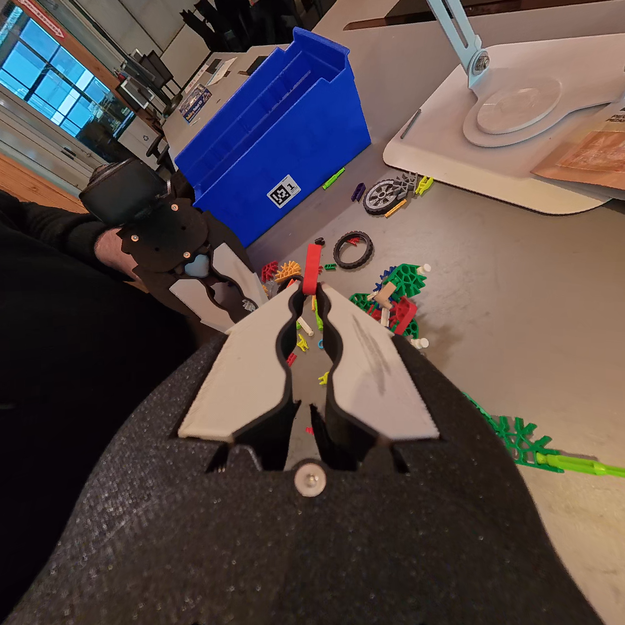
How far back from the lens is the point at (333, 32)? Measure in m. 0.567 metres
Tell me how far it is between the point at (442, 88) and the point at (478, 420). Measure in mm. 398 millimetres
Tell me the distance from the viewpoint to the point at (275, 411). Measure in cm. 6.9 centimetres
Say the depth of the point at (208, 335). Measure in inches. 14.9 inches
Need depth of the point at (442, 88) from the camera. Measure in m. 0.312 metres
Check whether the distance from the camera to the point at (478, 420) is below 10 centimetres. yes
